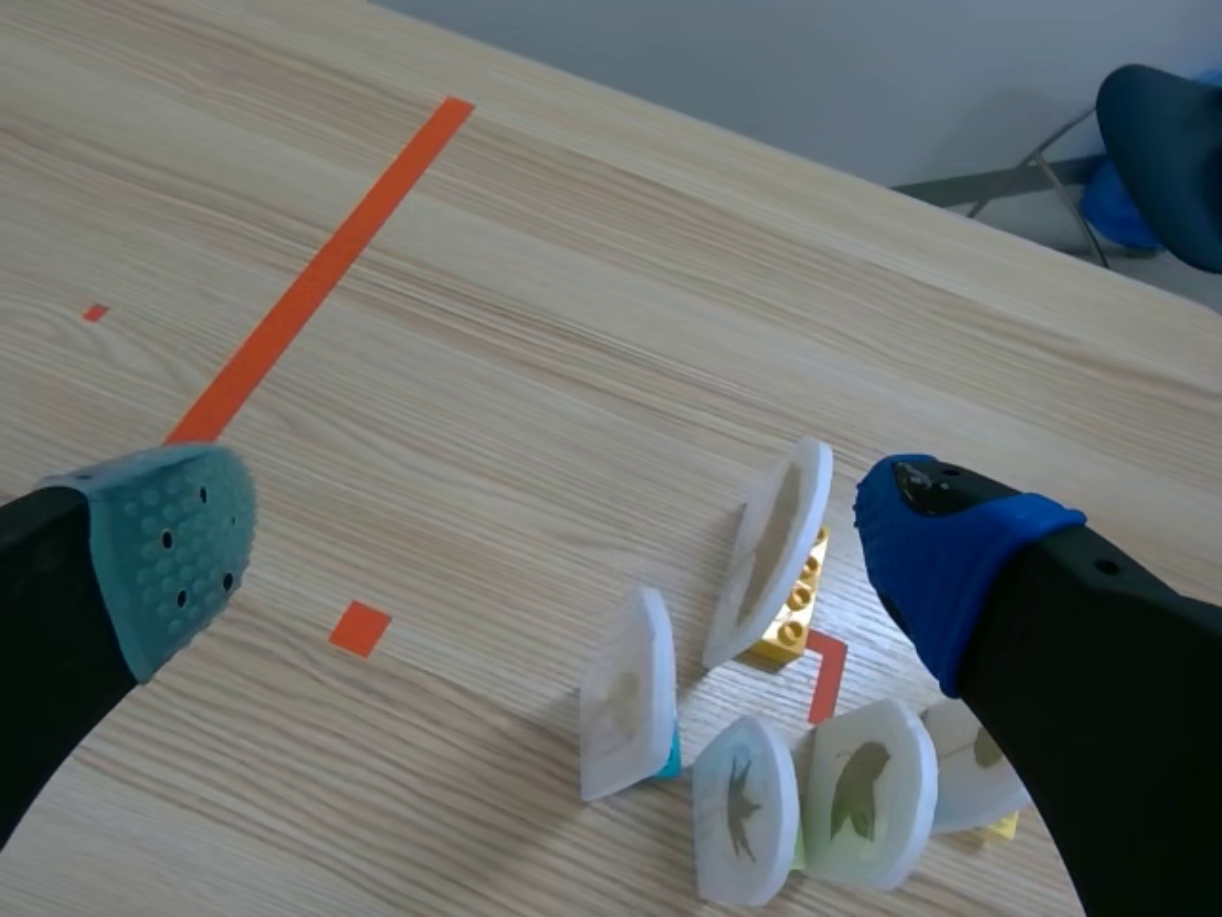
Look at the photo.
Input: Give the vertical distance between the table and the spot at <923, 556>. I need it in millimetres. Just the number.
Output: 245
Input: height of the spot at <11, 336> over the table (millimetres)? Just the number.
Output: 0
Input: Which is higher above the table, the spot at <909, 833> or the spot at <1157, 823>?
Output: spot at <1157, 823>
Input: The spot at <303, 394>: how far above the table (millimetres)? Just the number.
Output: 0
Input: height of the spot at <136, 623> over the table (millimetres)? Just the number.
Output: 237
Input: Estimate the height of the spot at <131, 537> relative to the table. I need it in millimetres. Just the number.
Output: 243
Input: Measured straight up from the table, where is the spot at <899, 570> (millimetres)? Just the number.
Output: 239
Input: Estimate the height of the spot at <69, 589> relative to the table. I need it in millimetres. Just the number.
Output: 248
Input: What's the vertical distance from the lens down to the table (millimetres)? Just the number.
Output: 334
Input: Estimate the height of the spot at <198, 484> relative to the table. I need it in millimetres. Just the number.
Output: 238
